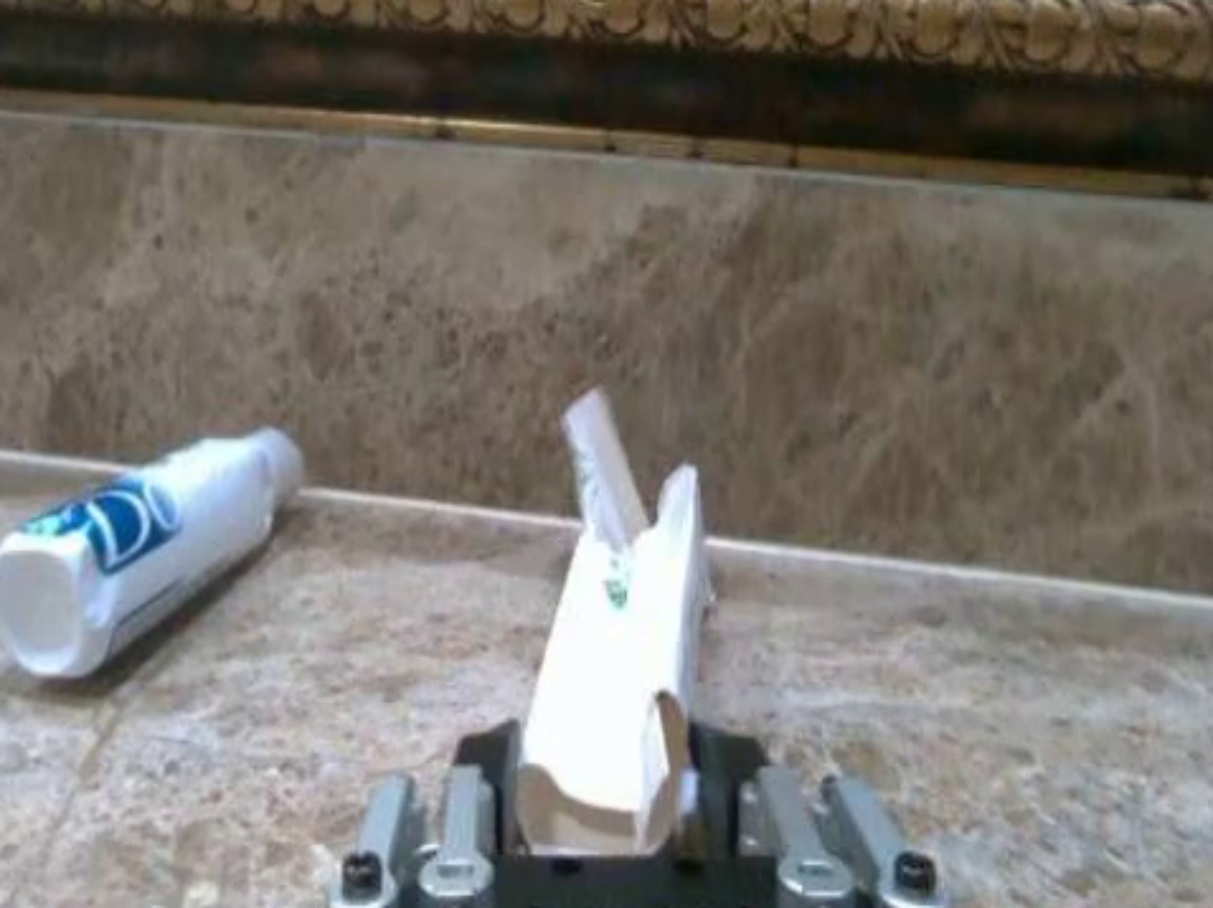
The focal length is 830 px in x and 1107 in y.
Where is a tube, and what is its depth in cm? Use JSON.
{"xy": [135, 546], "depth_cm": 25.3}
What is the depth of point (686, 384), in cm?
35.4
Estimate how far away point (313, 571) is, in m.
0.321
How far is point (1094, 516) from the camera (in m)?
0.344
